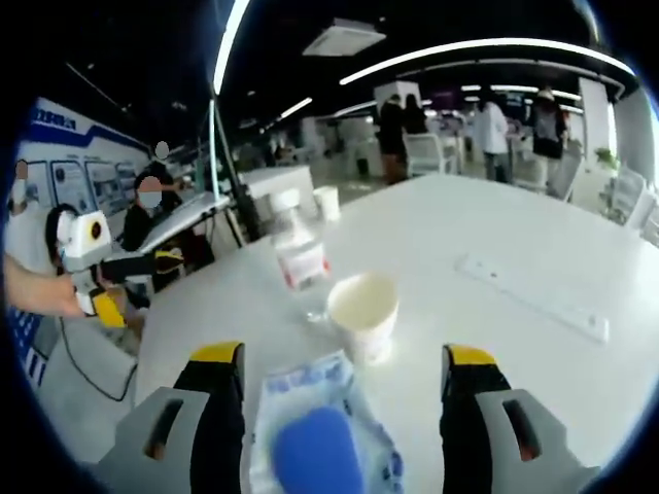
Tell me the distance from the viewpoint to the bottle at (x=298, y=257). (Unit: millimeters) about 227 mm
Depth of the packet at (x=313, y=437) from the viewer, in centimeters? about 13.9 cm
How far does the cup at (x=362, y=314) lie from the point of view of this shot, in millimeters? about 182 mm
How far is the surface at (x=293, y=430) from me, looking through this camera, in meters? about 0.146 m
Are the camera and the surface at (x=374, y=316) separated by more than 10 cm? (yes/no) yes
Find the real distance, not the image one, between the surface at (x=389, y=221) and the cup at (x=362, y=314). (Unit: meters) about 0.375 m
